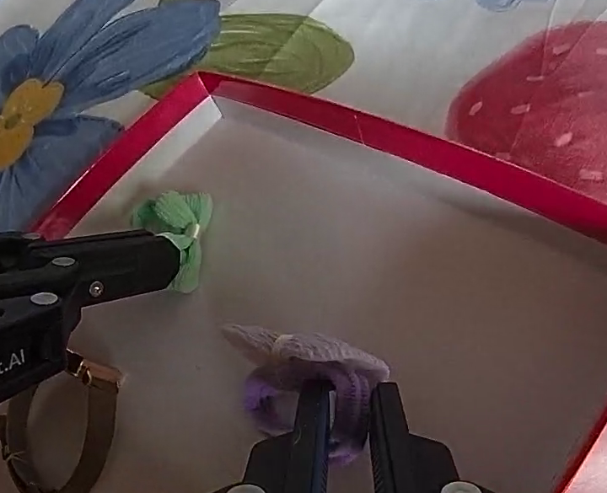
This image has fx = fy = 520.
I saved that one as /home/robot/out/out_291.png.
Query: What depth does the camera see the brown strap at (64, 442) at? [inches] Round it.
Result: 7in
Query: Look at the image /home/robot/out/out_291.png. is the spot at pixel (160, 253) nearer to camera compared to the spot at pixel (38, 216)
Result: yes
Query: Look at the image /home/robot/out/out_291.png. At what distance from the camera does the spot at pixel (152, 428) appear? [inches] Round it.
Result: 6in
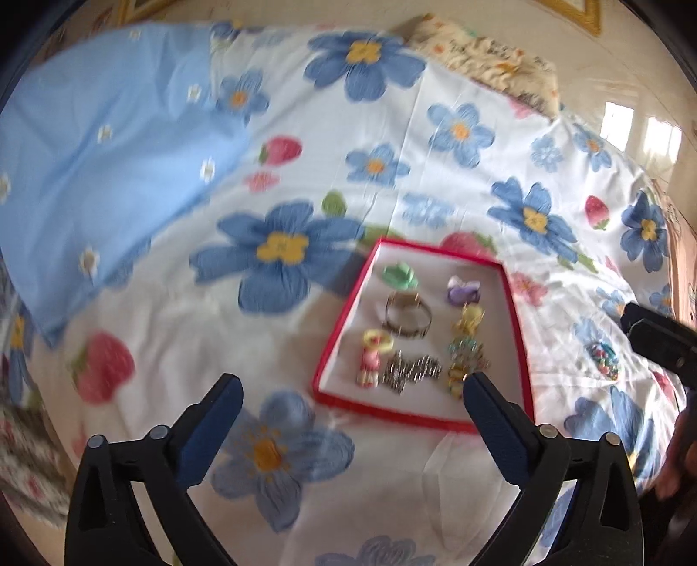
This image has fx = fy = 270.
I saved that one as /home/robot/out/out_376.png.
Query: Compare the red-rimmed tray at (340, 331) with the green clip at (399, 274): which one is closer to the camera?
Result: the red-rimmed tray
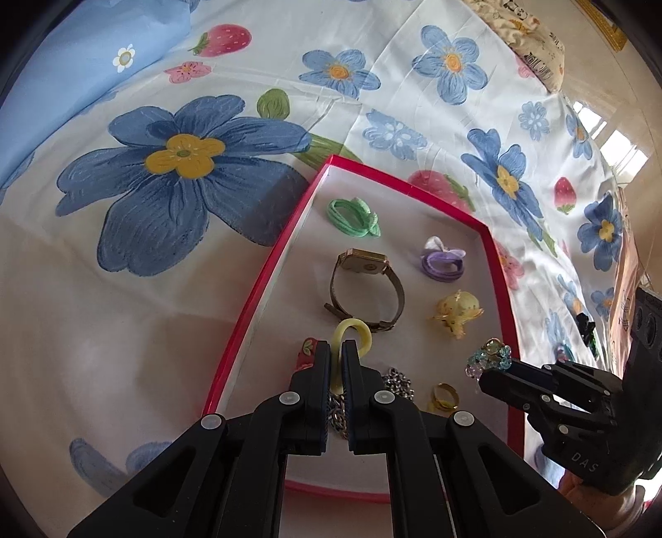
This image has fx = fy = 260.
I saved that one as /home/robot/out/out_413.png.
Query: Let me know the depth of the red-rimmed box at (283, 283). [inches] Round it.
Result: 7in
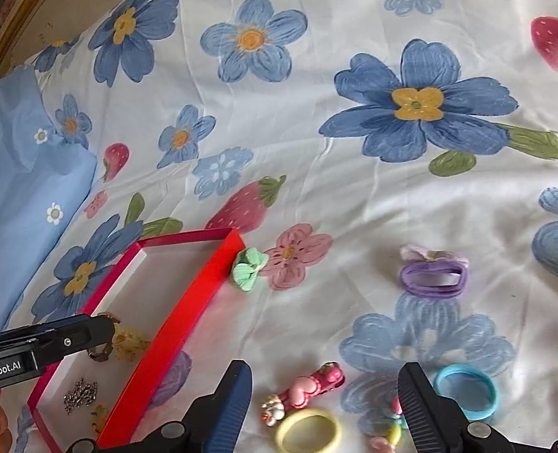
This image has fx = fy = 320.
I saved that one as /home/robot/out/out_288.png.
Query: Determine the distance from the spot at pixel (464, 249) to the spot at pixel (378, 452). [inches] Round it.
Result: 6in
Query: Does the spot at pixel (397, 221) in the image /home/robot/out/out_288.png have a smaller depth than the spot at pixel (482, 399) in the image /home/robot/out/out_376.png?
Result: no
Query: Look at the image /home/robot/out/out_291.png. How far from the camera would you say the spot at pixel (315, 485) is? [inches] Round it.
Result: 3in
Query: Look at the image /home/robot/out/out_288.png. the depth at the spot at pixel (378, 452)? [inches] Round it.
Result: 5in
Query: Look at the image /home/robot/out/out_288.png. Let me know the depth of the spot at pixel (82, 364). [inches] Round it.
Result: 13in
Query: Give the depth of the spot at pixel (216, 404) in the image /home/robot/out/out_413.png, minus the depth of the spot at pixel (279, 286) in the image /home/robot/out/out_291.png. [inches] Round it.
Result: -3in
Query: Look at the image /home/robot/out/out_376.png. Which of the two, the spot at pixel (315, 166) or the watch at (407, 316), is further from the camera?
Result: the spot at pixel (315, 166)
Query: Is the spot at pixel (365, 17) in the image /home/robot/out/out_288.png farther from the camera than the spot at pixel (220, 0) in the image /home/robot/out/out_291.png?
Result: yes
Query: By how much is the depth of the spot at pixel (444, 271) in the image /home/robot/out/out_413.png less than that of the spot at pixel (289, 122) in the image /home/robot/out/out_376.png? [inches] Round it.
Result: 13in
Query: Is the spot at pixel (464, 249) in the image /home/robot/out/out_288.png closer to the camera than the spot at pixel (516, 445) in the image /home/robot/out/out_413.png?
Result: no
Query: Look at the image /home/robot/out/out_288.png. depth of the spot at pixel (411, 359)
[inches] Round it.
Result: 7in
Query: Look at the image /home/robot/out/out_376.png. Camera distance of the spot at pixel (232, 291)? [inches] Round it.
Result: 13in
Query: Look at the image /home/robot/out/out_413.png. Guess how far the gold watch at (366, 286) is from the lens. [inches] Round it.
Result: 8in
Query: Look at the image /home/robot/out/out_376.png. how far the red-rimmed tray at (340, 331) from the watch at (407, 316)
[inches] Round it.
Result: 4in
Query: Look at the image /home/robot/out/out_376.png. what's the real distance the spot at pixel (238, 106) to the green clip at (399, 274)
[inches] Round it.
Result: 25in
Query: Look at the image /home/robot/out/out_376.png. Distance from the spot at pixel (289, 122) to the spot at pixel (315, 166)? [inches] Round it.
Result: 6in
